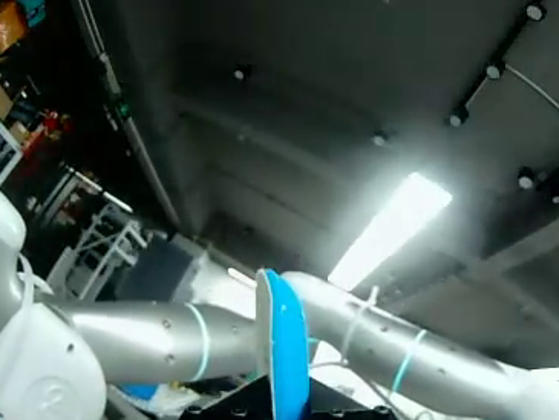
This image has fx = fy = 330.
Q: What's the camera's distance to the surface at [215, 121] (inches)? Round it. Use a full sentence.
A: The range from the camera to the surface at [215, 121] is 130 inches.
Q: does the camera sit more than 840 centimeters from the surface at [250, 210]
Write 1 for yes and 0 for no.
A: 0
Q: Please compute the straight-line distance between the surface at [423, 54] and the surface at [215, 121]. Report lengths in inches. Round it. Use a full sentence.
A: The distance from the surface at [423, 54] to the surface at [215, 121] is 88 inches.
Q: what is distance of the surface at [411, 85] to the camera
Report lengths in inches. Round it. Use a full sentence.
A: The range from the camera to the surface at [411, 85] is 76 inches.
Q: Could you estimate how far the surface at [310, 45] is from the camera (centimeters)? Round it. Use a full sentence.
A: The surface at [310, 45] is at a depth of 210 centimeters.
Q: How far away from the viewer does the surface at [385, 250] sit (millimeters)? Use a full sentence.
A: From where the picture was taken, the surface at [385, 250] is about 2713 millimeters away.
